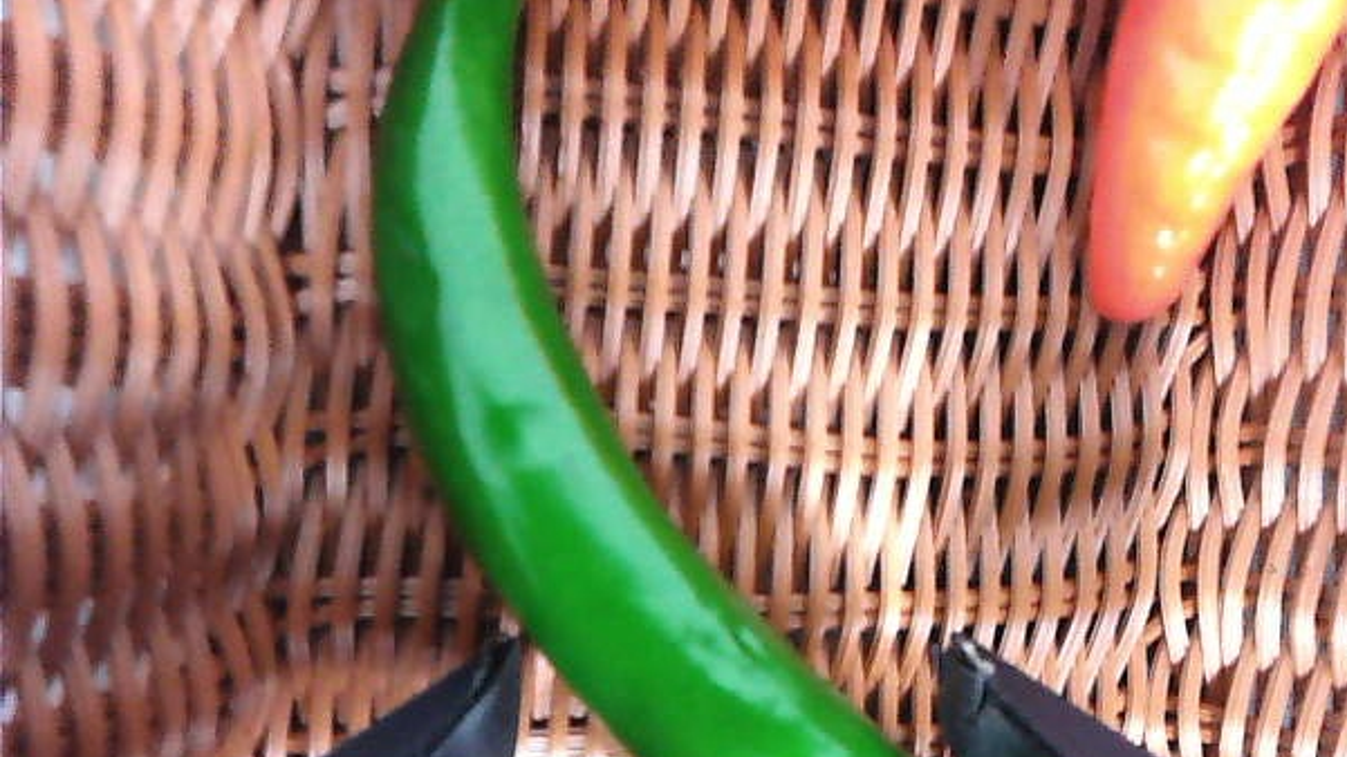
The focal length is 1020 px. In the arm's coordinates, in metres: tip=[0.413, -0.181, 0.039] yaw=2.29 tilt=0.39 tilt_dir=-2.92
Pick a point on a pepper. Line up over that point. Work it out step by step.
Pepper: at (604, 578)
Going straight down, the gripper lands at: (733, 670)
Offset right in the picture ≈ -0.017 m
Offset up in the picture ≈ 0.014 m
Picture right, in the arm's axes = (cos(yaw), sin(yaw)) = (cos(2.29), sin(2.29)) = (-0.659, 0.752)
Picture up, in the arm's axes = (-sin(yaw), cos(yaw)) = (-0.752, -0.659)
Move = offset right * picture right + offset up * picture up = -0.017 * (-0.659, 0.752) + 0.014 * (-0.752, -0.659) = (0.001, -0.022) m
Goal = tip + move = (0.413, -0.181) + (0.001, -0.022) = (0.414, -0.203) m
Length of the move = sqrt(0.001^2 + (-0.022)^2) = 0.022 m
Already lined up (within 0.02 m)? 0.022 >= 0.02, so no
